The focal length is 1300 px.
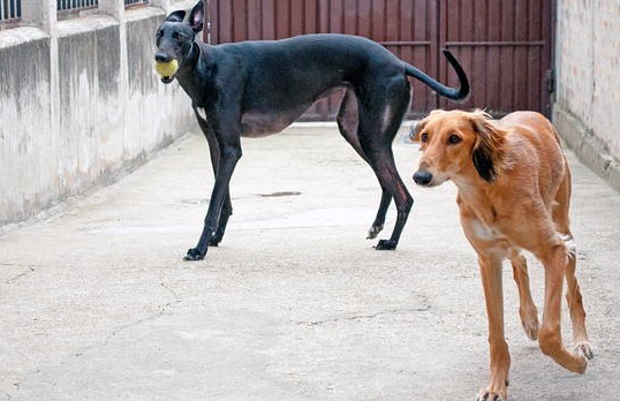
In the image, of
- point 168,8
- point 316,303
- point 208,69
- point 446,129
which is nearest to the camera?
point 446,129

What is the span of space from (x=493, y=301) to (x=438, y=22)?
1086 cm

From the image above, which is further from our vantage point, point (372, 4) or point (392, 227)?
point (372, 4)

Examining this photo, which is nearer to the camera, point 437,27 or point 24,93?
point 24,93

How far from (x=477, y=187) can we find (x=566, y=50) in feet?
32.5

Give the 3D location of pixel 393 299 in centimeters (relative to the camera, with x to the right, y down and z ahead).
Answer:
(45, 53, 699)

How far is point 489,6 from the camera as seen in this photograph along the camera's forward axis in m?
15.7

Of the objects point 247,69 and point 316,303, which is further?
point 247,69

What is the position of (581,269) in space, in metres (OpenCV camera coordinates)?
(1.60, 0.40, 7.64)

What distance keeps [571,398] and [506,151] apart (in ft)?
3.34

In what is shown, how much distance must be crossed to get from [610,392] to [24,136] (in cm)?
547

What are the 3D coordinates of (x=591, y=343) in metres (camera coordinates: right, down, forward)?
(1.29, 0.66, 5.94)

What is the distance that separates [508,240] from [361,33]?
10.9 meters

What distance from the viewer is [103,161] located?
11414mm

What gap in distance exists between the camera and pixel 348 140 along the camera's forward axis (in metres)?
9.14

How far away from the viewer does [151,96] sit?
43.9 feet

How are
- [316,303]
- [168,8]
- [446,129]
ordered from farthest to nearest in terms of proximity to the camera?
[168,8] → [316,303] → [446,129]

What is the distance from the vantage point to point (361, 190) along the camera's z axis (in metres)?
11.1

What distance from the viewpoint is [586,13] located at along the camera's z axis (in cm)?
1311

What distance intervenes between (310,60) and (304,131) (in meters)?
6.71

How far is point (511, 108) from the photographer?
15.9 m

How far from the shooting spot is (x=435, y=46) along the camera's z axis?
15760 millimetres

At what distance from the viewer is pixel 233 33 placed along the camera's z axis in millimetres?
15816
